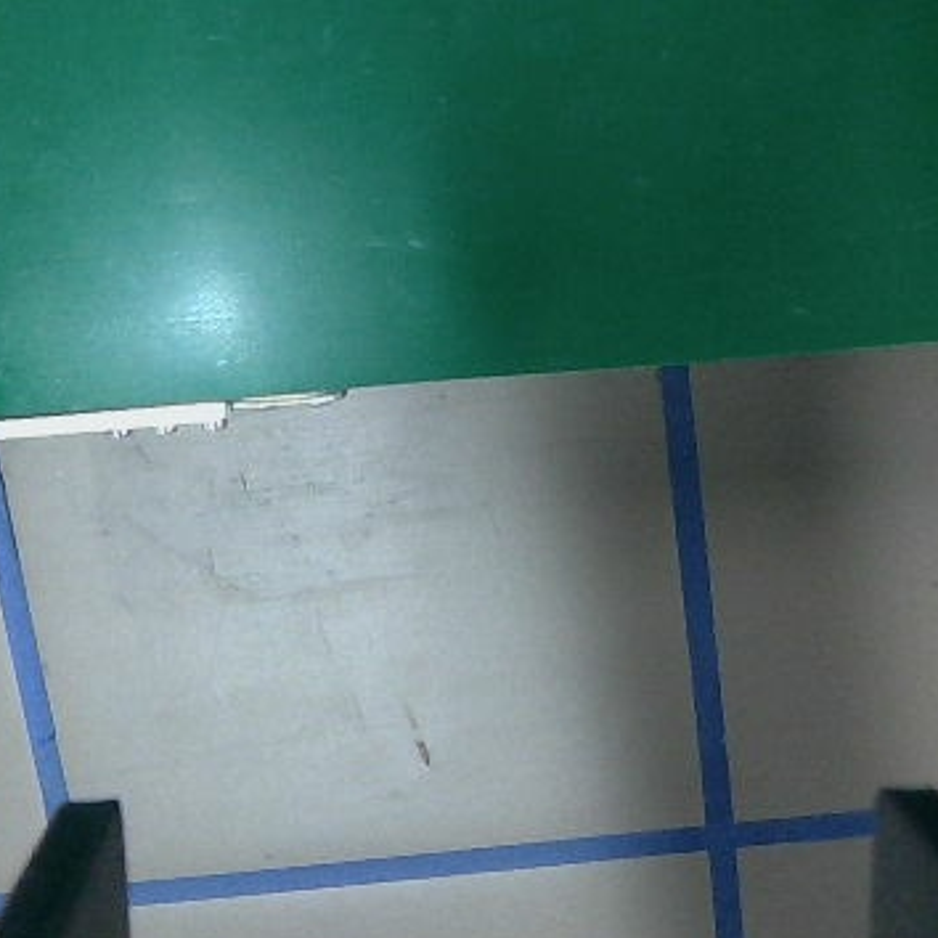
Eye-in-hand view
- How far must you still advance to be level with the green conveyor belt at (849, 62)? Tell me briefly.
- Estimated 18.6 centimeters.
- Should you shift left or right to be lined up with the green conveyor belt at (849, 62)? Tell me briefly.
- It's right for the green conveyor belt at (849, 62).
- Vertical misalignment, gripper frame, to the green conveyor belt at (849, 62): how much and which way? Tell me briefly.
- You need 12.6 centimeters up.
